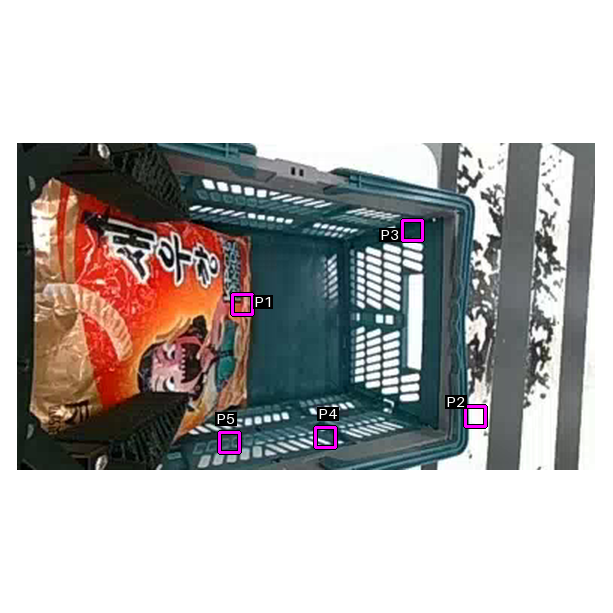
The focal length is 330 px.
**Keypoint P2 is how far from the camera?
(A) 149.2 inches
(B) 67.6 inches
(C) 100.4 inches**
B

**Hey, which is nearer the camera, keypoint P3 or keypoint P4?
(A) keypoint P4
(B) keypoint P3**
A

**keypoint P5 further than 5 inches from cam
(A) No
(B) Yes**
B

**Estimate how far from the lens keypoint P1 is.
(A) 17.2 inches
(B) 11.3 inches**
B

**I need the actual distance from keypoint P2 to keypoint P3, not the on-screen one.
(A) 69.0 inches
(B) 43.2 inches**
A

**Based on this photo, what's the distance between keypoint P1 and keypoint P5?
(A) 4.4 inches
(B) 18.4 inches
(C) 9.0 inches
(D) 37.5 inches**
A

